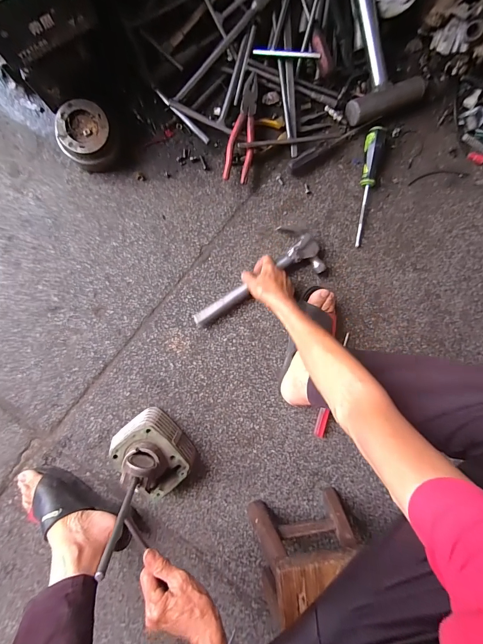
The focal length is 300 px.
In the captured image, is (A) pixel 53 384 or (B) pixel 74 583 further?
(A) pixel 53 384

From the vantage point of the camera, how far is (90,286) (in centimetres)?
58.2

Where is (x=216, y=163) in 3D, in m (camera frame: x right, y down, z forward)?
(-0.049, -0.313, 0.582)

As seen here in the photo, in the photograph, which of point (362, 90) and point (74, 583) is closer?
point (74, 583)

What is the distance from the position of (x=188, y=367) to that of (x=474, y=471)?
459 millimetres

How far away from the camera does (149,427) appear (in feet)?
1.837

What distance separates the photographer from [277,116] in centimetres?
58.6

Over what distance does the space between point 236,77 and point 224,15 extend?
0.096 metres

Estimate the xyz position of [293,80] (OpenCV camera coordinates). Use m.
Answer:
(0.097, -0.452, 0.552)

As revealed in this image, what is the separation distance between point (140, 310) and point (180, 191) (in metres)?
0.248

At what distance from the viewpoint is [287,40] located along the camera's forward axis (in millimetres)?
539

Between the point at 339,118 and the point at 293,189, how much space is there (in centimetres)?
16.7

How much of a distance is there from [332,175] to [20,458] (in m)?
0.848

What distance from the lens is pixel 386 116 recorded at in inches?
23.74

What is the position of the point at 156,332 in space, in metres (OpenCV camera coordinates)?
(-0.171, 0.020, 0.602)

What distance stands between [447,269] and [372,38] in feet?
1.538

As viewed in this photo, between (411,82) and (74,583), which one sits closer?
(74,583)

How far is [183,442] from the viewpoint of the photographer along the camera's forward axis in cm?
60.7

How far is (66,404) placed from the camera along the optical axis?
0.600 m

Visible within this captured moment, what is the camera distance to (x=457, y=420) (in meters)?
0.333

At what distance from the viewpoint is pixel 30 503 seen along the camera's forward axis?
57.1cm
